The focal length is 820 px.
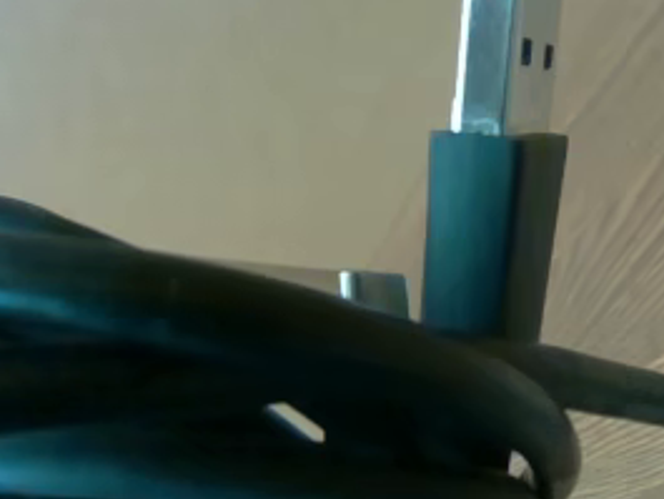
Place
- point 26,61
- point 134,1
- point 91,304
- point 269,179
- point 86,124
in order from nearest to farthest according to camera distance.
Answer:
1. point 91,304
2. point 134,1
3. point 26,61
4. point 86,124
5. point 269,179

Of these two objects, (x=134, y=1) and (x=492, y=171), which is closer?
(x=492, y=171)

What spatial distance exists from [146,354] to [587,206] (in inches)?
21.40

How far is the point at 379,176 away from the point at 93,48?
334 mm

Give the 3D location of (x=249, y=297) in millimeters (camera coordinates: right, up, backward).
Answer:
(-6, -4, -68)

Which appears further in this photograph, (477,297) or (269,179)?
(269,179)

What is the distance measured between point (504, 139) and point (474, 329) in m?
0.020

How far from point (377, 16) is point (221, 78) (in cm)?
16.9

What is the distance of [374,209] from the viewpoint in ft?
3.329

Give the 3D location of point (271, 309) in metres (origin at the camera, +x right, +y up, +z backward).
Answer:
(-0.005, -0.005, -0.068)

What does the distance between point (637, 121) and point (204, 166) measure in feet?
1.766

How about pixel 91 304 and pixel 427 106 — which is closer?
pixel 91 304

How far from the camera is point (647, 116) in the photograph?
50.9cm

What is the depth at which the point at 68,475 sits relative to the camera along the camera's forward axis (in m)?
0.068

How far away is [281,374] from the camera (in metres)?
0.069

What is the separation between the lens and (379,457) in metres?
0.073

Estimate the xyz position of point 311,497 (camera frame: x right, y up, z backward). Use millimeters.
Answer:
(-1, -21, -69)

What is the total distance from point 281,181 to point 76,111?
22.8 cm

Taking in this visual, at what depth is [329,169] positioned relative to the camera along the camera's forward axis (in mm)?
940

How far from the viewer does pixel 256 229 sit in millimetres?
1060

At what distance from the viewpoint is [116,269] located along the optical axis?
0.067 meters

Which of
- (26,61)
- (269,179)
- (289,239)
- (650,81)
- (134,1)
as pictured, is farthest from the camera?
(289,239)

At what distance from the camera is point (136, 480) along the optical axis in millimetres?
68
